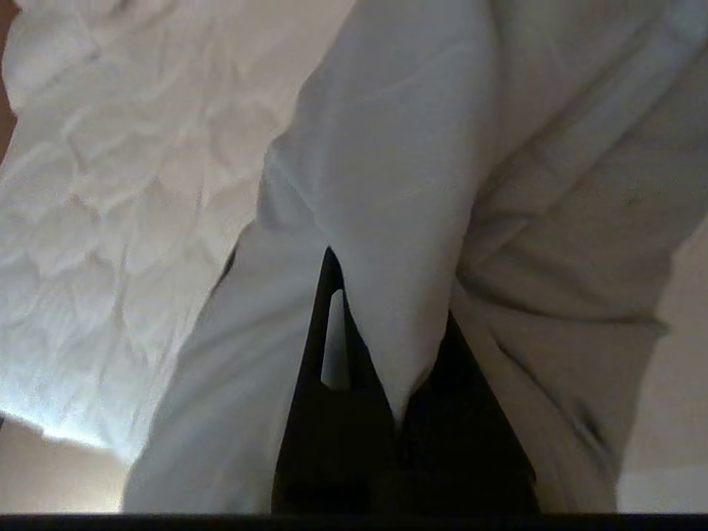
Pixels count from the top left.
Please report the distance between the lens and the spot at pixel <152, 333>. Give it in cm. A rough figure will do. Digits only.

74

Please report the distance between the lens and the spot at pixel <101, 211>. Give it in cm. A rough figure will do. Digits only.

95

Please report the distance between the lens and the spot at pixel <49, 212>. Give it in cm. A rough figure will do. Digits only.

107

Please report the distance between the lens and the spot at pixel <122, 285>. Give it in cm. A rough figure will do. Digits only.

82

Please report the distance between the lens and the spot at pixel <49, 205>. Give it in cm. A rough figure will do. Digits only.

108

